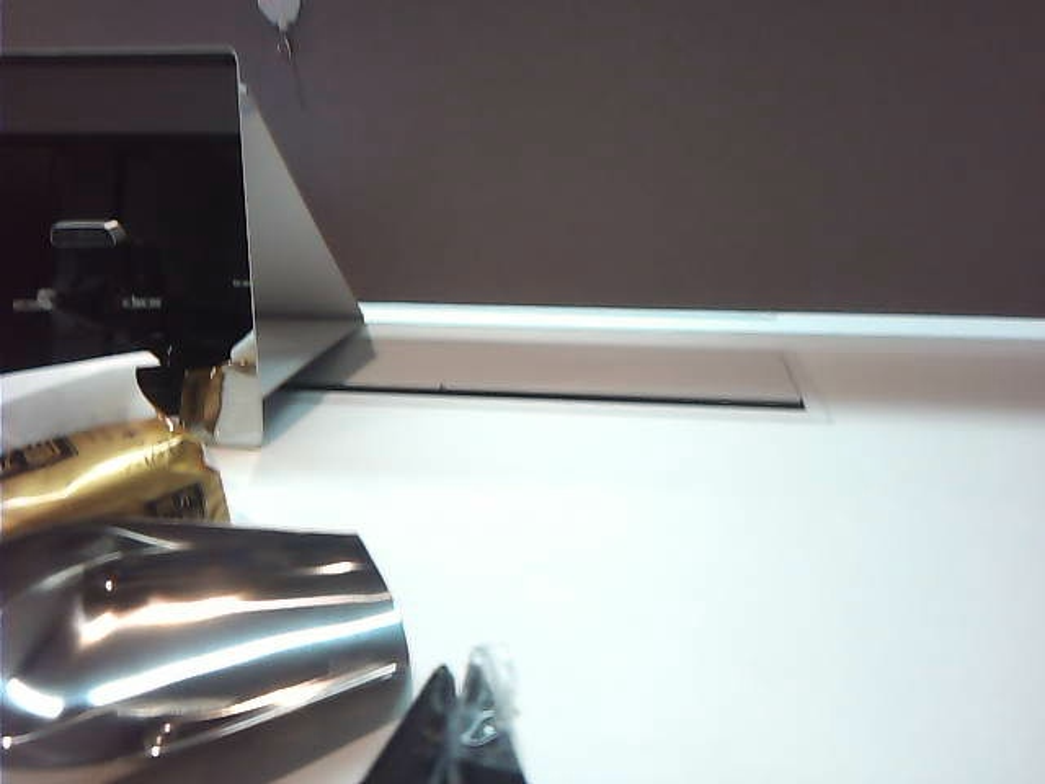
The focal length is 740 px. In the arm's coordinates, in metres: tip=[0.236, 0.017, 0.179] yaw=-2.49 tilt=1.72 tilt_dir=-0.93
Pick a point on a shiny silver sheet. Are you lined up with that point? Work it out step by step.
Shiny silver sheet: at (198, 628)
Where the gripper would land if lowered straight down: below the image
Error right in the image ≈ -0.120 m
Error up in the image ≈ 0.147 m
Image right, in the arm's axes = (cos(yaw), sin(yaw)) = (cos(-2.49), sin(-2.49)) = (-0.795, -0.606)
Image up, in the arm's axes = (-sin(yaw), cos(yaw)) = (0.606, -0.795)
Move = error right × image right + error up × image up = -0.120 × (-0.795, -0.606) + 0.147 × (0.606, -0.795) = (0.184, -0.044) m
Target = tip + move = (0.236, 0.017) + (0.184, -0.044) = (0.420, -0.027) m
Distance to move = √(0.184² + (-0.044)²) = 0.189 m
Lined up (within 0.02 m)? 0.189 ≥ 0.02, so no
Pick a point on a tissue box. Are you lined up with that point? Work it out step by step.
Tissue box: at (98, 474)
Where the gripper would land if lowered straight down: below the image
Error right in the image ≈ -0.188 m
Error up in the image ≈ 0.212 m
Image right, in the arm's axes = (cos(yaw), sin(yaw)) = (cos(-2.49), sin(-2.49)) = (-0.795, -0.606)
Image up, in the arm's axes = (-sin(yaw), cos(yaw)) = (0.606, -0.795)
Move = error right × image right + error up × image up = -0.188 × (-0.795, -0.606) + 0.212 × (0.606, -0.795) = (0.278, -0.055) m
Target = tip + move = (0.236, 0.017) + (0.278, -0.055) = (0.514, -0.038) m
Distance to move = √(0.278² + (-0.055)²) = 0.283 m
Lined up (within 0.02 m)? 0.283 ≥ 0.02, so no
